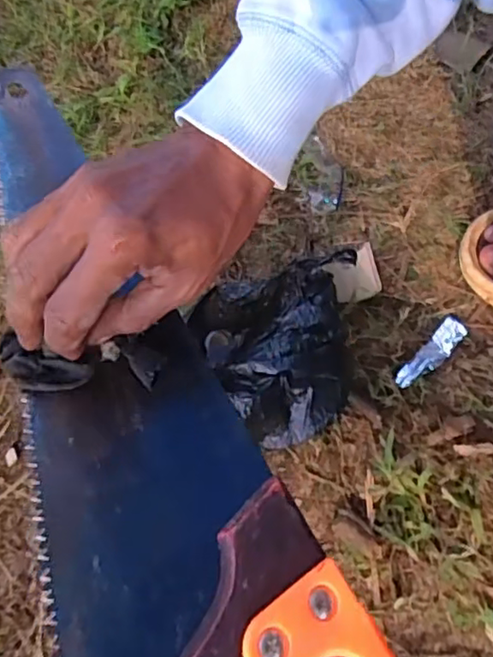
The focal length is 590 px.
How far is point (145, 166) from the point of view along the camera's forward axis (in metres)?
0.268

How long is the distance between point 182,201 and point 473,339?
15.14 inches

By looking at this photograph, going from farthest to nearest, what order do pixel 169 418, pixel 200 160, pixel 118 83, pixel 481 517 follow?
pixel 118 83, pixel 481 517, pixel 169 418, pixel 200 160

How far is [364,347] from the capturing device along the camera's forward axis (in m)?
0.561

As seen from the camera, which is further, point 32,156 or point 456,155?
point 456,155

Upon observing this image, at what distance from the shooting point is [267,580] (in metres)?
0.284

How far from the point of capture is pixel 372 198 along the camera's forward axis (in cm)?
59.6

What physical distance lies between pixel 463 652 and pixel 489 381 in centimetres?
20.1

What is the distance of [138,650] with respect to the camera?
277 millimetres

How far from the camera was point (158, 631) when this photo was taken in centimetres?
28.1

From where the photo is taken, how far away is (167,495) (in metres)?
0.305

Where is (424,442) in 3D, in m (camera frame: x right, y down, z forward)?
(0.154, 0.092, 0.530)

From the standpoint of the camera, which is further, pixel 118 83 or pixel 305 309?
pixel 118 83

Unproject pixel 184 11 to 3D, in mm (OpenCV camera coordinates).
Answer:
(-82, -410, 705)

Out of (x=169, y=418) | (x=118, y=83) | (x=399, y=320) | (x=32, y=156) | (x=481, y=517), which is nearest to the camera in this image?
(x=169, y=418)

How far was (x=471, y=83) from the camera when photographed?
24.94 inches

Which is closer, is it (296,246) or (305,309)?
(305,309)

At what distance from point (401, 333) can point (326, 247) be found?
11.5 cm

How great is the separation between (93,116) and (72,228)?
460mm

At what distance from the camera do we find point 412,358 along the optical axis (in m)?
0.556

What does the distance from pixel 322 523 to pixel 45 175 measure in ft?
1.140

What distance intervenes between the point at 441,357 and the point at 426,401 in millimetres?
45

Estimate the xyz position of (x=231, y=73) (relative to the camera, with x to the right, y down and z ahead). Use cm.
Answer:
(-0.8, -13.5, 29.2)
